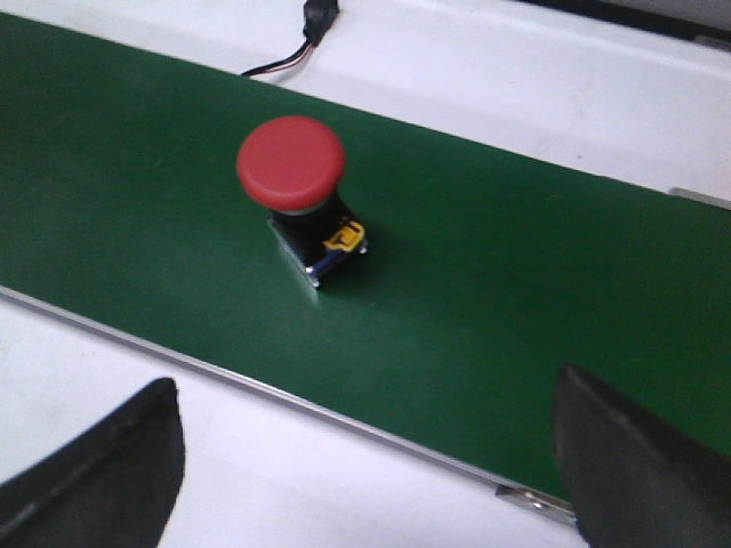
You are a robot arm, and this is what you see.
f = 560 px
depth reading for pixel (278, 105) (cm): 29
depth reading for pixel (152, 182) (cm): 28
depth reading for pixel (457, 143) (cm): 28
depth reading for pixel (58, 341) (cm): 32
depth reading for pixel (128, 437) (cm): 9
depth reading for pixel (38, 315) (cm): 32
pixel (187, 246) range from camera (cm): 26
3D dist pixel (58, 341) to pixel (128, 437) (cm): 27
